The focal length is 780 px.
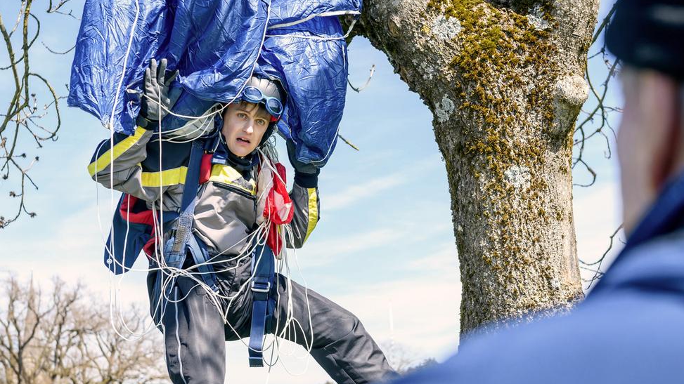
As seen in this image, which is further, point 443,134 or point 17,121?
point 17,121

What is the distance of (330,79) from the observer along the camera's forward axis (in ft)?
9.43

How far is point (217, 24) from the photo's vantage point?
2.66m

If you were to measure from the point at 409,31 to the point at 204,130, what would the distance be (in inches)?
32.6

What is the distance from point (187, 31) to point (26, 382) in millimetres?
19670

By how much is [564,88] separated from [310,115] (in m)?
0.90

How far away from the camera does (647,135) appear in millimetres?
535

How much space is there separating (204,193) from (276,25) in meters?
0.68

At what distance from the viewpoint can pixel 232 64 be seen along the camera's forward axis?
2684mm

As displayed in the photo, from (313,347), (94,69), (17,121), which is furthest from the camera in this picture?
(17,121)

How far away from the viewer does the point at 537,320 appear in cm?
47

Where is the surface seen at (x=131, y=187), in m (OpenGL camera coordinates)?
(-0.77, 0.02, -2.86)

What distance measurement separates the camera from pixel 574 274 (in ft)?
8.76

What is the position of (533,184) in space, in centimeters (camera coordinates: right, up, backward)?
(65, 3, -264)

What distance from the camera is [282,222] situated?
10.0ft

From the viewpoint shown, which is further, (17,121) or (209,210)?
(17,121)

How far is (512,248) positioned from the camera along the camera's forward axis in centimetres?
259

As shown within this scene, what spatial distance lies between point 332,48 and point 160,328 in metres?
1.26

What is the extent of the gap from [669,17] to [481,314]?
221cm

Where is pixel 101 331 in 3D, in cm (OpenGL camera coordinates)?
(-605, -352, -1963)

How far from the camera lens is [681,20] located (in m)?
0.50

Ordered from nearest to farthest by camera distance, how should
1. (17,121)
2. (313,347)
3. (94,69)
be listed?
(94,69) → (313,347) → (17,121)

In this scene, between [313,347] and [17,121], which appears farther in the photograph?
[17,121]
